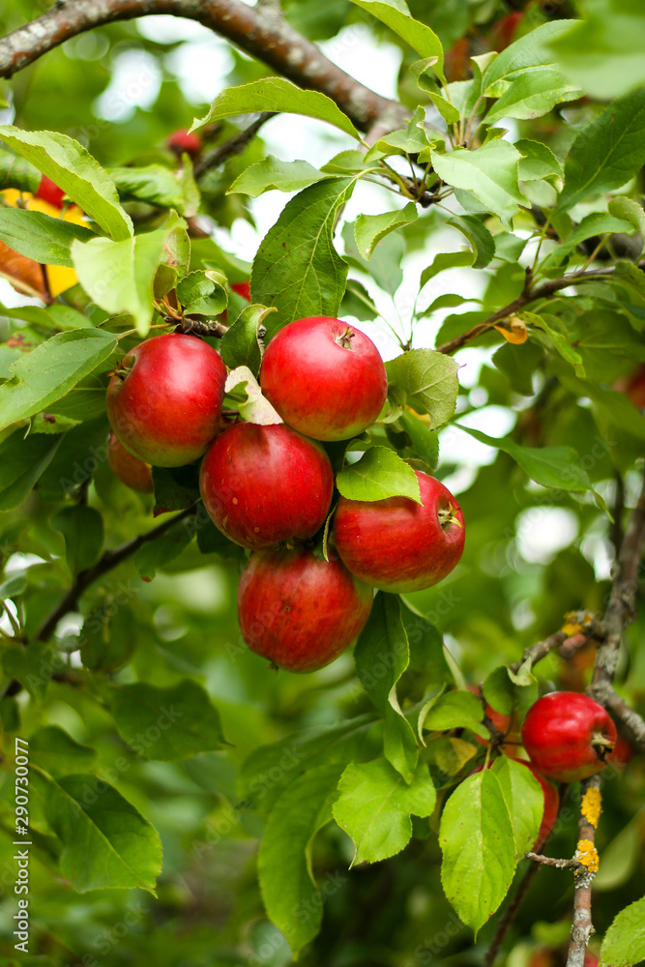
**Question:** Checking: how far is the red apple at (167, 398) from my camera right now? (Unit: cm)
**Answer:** approx. 54.4 cm

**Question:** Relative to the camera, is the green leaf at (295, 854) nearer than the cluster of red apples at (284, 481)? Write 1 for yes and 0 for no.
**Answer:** 0

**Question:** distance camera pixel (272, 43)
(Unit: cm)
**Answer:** approx. 74.3 cm

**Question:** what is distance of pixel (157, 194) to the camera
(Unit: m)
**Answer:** approx. 0.691 m

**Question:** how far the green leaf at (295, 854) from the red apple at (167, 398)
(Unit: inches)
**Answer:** approx. 11.1 in

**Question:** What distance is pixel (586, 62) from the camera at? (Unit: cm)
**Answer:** approx. 41.1 cm

